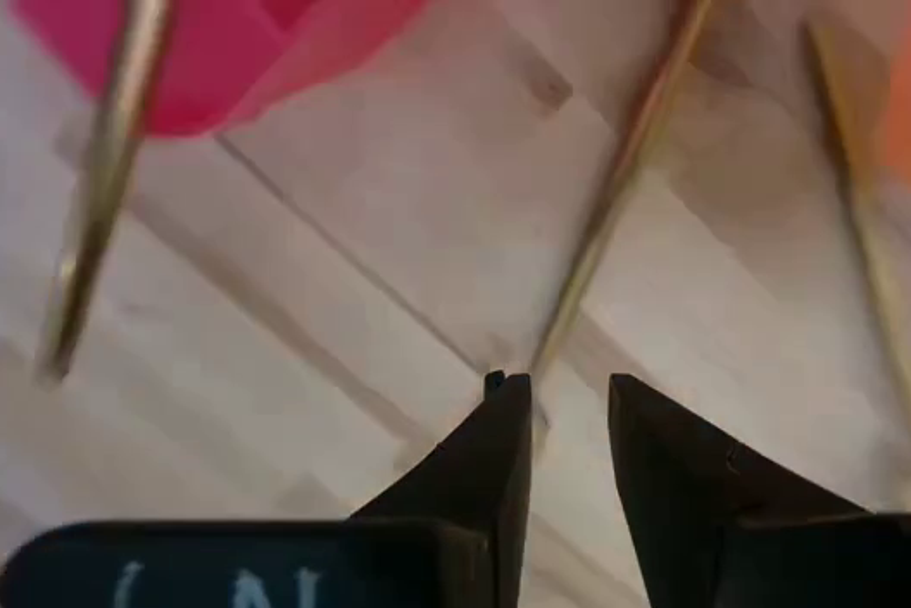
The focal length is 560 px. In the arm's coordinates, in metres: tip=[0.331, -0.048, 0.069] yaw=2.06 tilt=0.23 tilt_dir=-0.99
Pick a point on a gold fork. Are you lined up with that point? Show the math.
Gold fork: at (609, 190)
Where the gripper would land: (614, 284)
Gap right in the picture ≈ -0.003 m
Gap up in the picture ≈ 0.028 m
Picture right, in the arm's axes = (cos(yaw), sin(yaw)) = (cos(2.06), sin(2.06)) = (-0.470, 0.883)
Picture up, in the arm's axes = (-sin(yaw), cos(yaw)) = (-0.883, -0.470)
Move = gap right · picture right + gap up · picture up = -0.003 · (-0.470, 0.883) + 0.028 · (-0.883, -0.470) = (-0.023, -0.016) m
Target = tip + move = (0.331, -0.048) + (-0.023, -0.016) = (0.308, -0.064) m
Distance to move = √((-0.023)² + (-0.016)²) = 0.028 m
Lined up (within 0.02 m)? 0.028 ≥ 0.02, so no
